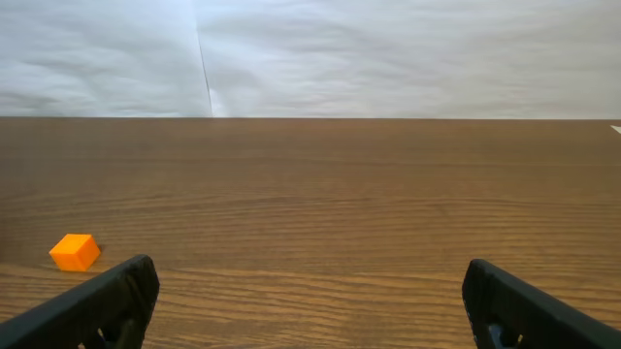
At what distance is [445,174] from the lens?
0.462 m

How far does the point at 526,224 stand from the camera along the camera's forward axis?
0.368m

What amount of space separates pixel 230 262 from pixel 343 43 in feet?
1.386

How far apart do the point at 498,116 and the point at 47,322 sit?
2.346 ft

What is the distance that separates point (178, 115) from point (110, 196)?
271 mm

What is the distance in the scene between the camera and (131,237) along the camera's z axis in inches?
14.22

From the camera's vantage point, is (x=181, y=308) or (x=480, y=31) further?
(x=480, y=31)

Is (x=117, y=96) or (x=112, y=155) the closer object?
(x=112, y=155)

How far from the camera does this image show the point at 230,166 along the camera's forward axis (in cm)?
48.9

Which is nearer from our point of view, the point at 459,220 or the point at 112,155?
the point at 459,220

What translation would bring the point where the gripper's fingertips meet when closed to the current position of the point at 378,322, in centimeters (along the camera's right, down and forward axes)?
(5.9, 9.3, 17.0)

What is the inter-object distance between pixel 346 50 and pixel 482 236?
38.2 centimetres

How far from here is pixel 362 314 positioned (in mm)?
276

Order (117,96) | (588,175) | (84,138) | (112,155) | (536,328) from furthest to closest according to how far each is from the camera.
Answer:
(117,96), (84,138), (112,155), (588,175), (536,328)

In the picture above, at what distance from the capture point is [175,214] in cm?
39.3

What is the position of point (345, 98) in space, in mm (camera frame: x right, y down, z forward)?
(71, -154, 614)

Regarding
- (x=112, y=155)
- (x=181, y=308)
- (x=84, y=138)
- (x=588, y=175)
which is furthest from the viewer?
(x=84, y=138)

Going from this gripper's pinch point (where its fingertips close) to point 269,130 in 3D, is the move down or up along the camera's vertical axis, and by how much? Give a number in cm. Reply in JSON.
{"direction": "up", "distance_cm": 11.9}

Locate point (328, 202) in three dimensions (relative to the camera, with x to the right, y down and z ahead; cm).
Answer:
(2.5, 3.1, 41.1)

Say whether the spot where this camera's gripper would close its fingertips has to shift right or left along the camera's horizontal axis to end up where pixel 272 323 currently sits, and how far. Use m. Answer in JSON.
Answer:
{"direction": "left", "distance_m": 0.032}

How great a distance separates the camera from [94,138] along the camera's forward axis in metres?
0.575

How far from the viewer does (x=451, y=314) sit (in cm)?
27.3

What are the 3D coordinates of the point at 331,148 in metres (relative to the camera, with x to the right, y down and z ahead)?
(0.037, -0.048, 0.529)

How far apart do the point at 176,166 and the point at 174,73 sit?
21.9cm

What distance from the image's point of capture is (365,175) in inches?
18.13

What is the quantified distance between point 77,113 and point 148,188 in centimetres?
37.3

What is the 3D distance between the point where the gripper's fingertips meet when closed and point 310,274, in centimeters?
22.3
